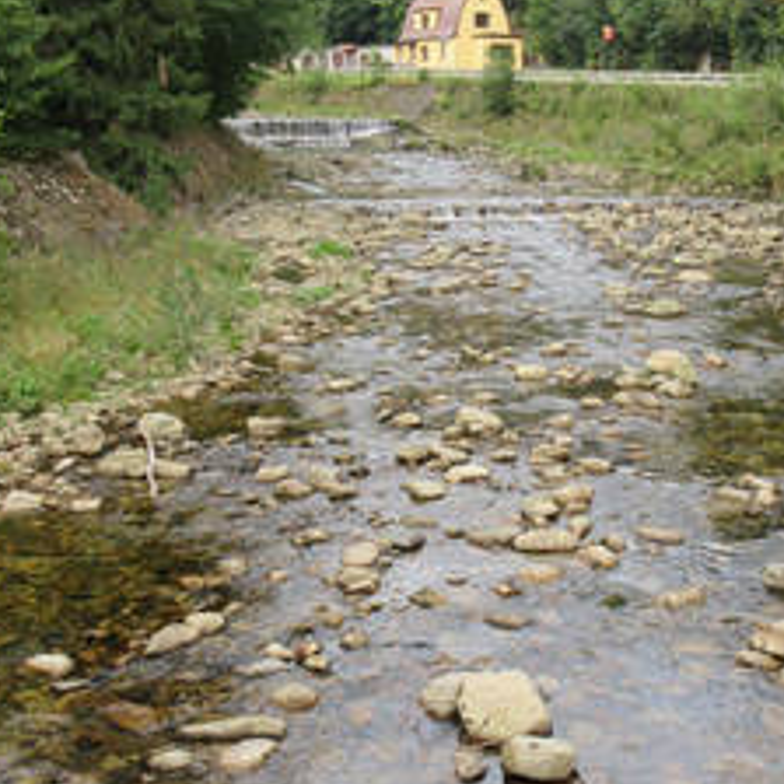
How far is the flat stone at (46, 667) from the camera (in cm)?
631.8
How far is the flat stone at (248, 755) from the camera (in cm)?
554.9
